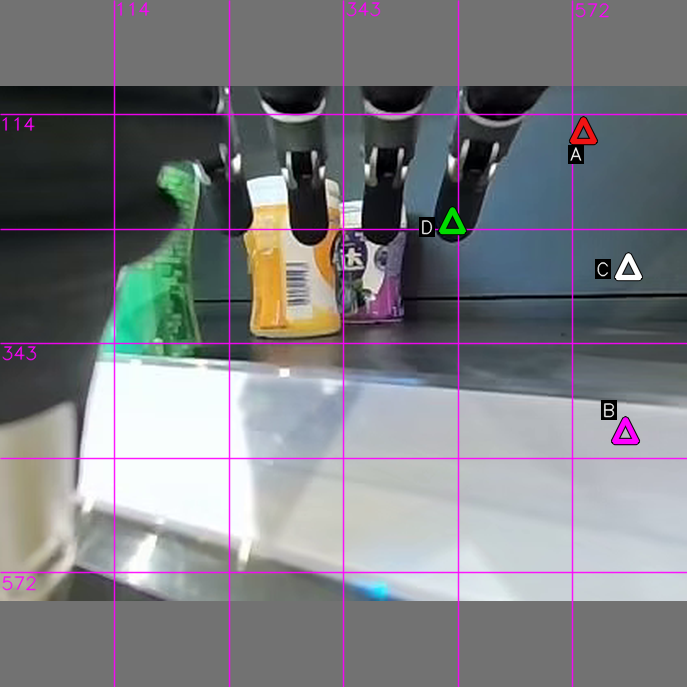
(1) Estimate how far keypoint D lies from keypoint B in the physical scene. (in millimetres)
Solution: 122
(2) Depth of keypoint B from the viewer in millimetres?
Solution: 68
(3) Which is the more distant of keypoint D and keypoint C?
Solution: keypoint C
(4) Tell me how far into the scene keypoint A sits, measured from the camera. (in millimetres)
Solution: 334
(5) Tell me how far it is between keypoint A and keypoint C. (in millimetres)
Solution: 94
